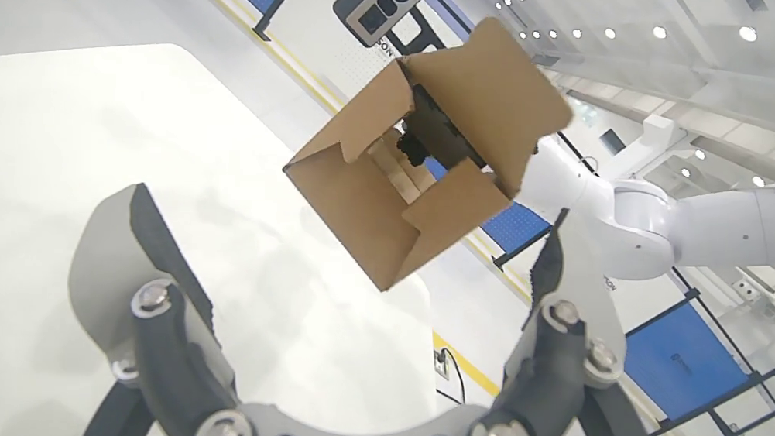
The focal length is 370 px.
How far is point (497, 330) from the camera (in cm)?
247.5
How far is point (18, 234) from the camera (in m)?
0.235
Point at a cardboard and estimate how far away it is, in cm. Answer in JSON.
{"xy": [386, 208], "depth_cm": 18.0}
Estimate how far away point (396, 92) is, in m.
0.156
